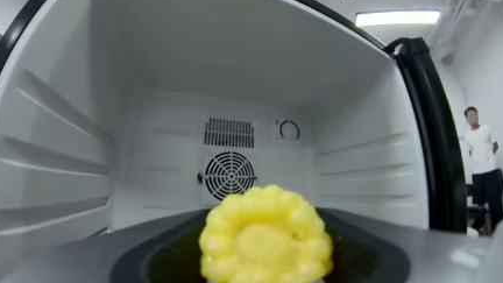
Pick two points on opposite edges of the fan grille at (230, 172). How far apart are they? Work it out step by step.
Real size ≈ 8.2 cm
Edge pixels: (206, 185), (250, 163)
Apparent size = √((250 − 206)² + (185 − 163)²) = 49 px
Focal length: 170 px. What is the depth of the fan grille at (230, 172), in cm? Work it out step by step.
Depth = focal length × real size / apparent size = 170 × 8.2 / 49 = 28.4 cm
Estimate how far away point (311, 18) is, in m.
0.162
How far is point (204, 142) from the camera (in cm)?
28.8
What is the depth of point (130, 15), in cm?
13.9
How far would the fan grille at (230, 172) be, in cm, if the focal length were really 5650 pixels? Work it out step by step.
Depth = focal length × real size / apparent size = 5650 × 8.2 / 49 = 945.5 cm
